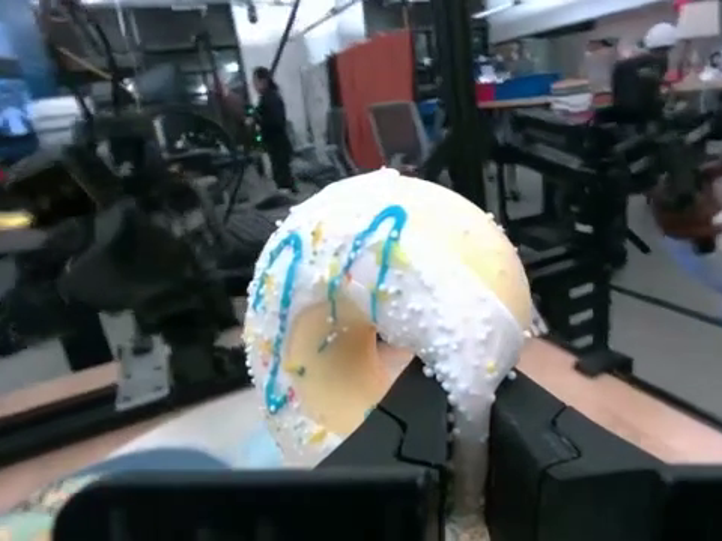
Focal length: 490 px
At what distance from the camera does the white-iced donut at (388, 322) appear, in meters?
0.10 m
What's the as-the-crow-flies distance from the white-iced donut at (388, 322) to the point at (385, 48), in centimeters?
395 cm
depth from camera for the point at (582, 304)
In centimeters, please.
72 cm
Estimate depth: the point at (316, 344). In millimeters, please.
120 mm
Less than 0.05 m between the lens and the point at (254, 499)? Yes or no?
yes
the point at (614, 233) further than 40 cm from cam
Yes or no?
yes
